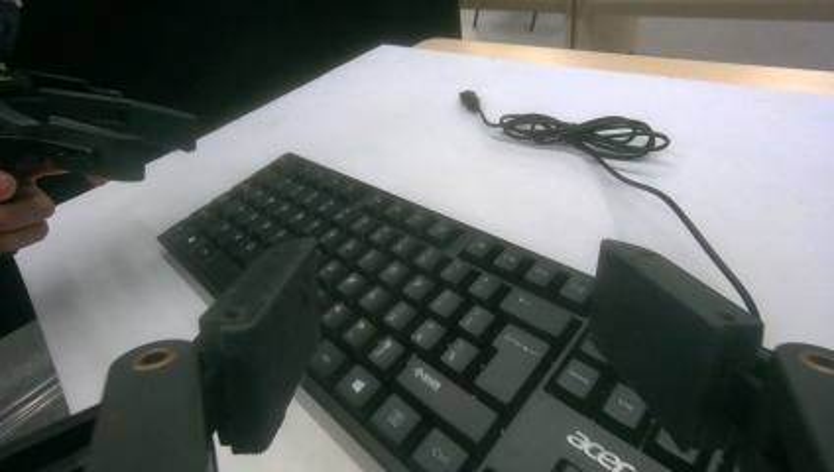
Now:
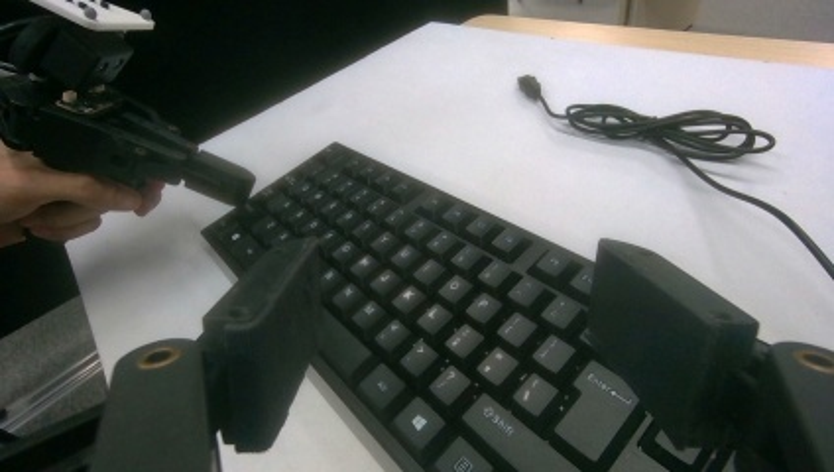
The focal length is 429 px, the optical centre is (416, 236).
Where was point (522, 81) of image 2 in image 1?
[463, 96]
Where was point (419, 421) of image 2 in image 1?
[358, 385]
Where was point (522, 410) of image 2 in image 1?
[448, 368]
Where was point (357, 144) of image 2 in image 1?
[309, 154]
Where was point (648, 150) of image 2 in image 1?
[569, 152]
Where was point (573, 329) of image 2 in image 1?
[494, 299]
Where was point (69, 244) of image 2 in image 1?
[20, 256]
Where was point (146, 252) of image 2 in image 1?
[102, 260]
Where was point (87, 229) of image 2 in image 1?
[35, 236]
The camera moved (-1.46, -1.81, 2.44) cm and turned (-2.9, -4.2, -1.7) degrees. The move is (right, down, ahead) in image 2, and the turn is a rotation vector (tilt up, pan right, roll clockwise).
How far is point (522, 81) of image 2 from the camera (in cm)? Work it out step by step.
In image 1: (463, 96)
Lens distortion: small
With the camera's turn undone = (463, 96) rotated by (2.9, 4.2, 1.7) degrees = (501, 72)
Parallax in x = 501 - 522 = -21 px
Pixels from centre = 501 - 416 = 85 px
Depth = (focal length × move right - pixels from centre × move ahead) / parallax = (429 × (-1.46) - 85 × 2.44) / (-21) = (-626.34 - 207.4) / (-21) = -833.74 / (-21) = 39.7 cm
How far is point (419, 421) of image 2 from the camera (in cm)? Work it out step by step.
In image 1: (358, 385)
Lens distortion: small
With the camera's turn undone = (358, 385) rotated by (2.9, 4.2, 1.7) degrees = (386, 359)
Parallax in y = 359 - 421 = -62 px
Pixels from centre = 359 - 236 = 123 px
Depth = (focal length × move down - pixels from centre × move ahead) / parallax = (429 × (-1.81) - 123 × 2.44) / (-62) = (-776.49 - 300.12) / (-62) = -1076.61 / (-62) = 17.4 cm
